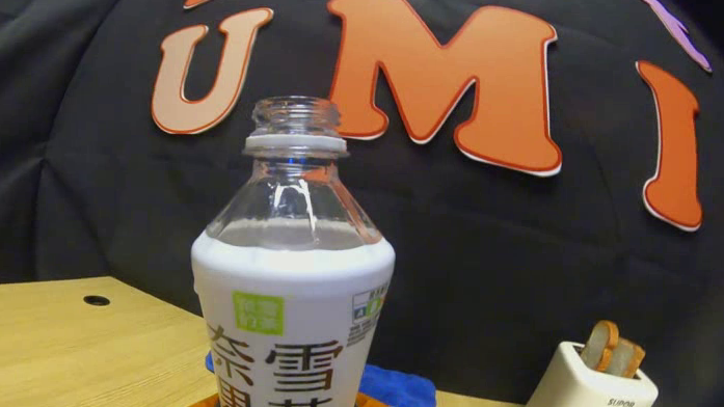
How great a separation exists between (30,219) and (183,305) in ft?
1.932

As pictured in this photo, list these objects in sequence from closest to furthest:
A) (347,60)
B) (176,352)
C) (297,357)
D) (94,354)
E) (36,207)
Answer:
(297,357) < (94,354) < (176,352) < (347,60) < (36,207)

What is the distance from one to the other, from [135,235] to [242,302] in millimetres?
633

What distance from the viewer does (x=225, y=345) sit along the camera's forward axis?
0.251 feet

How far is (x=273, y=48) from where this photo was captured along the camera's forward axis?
1.666ft

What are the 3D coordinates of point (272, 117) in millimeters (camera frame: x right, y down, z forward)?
(-24, -29, 90)

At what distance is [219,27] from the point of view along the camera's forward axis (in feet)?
1.794

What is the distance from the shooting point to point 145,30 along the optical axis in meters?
0.608

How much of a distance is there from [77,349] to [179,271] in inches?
10.24

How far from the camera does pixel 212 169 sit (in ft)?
1.676

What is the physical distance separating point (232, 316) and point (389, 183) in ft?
1.254

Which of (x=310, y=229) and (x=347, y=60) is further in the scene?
(x=347, y=60)

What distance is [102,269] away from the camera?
56.8cm

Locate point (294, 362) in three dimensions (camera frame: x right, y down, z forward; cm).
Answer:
(-1.6, 4.6, 7.5)

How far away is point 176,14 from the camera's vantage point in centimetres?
59.3

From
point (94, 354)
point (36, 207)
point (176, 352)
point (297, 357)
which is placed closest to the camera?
point (297, 357)

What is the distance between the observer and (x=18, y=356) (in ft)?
0.626

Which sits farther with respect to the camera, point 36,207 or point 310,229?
point 36,207

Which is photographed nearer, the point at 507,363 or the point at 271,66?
the point at 507,363

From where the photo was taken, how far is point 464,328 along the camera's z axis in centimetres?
40.9

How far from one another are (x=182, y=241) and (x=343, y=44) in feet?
1.538

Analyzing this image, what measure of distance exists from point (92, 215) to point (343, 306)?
2.579 feet

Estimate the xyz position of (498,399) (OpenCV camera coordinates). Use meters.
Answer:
(0.234, 0.319, 0.400)
